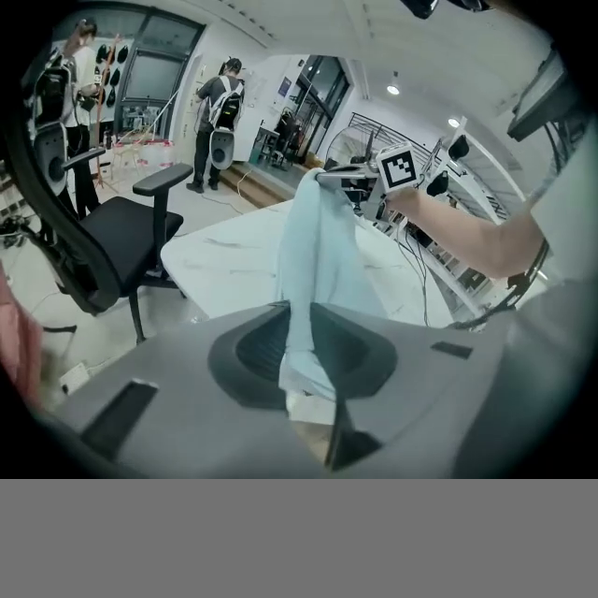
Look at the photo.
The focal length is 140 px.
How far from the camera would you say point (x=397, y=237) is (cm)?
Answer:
122
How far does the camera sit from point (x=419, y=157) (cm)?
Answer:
465
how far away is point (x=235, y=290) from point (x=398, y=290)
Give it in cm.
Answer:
36
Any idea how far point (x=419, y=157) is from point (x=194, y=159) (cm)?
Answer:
789
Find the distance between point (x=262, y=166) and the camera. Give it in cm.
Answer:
273
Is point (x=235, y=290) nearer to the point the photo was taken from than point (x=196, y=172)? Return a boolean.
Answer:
true
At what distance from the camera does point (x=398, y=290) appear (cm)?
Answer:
29
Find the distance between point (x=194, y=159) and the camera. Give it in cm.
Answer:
141
